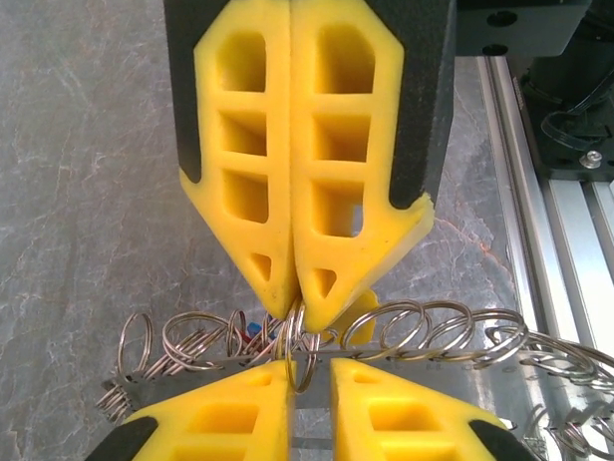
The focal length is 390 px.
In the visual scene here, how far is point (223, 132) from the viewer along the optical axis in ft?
0.26

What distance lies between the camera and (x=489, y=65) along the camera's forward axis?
38.4cm

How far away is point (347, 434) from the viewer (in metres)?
0.06

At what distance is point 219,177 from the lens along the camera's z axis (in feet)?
0.27

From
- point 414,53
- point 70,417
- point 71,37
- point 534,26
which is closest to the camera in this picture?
point 414,53

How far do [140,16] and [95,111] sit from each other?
0.608ft

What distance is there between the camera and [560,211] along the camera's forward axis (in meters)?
0.28

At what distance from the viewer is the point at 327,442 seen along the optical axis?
204 mm

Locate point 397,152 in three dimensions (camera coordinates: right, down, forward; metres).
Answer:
(0.015, -0.013, 0.066)

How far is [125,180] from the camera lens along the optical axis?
32.6 cm

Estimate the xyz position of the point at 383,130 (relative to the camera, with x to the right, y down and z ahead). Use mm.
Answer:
(13, -17, 66)

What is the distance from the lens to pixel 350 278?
0.08 metres

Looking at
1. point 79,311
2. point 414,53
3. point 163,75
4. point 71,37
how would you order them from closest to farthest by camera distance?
point 414,53 → point 79,311 → point 163,75 → point 71,37

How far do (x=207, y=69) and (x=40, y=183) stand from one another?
33.0 cm

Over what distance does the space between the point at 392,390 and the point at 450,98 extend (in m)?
0.06

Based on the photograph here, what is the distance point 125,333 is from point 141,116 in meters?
0.22

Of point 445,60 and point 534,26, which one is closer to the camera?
point 445,60

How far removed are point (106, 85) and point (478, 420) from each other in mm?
458

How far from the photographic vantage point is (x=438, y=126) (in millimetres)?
66

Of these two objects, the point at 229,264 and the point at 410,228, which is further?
the point at 229,264

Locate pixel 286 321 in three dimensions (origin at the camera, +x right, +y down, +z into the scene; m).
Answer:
(-0.005, 0.021, 0.090)

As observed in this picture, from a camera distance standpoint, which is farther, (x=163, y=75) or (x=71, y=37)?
(x=71, y=37)

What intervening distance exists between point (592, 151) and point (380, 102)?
0.31 meters
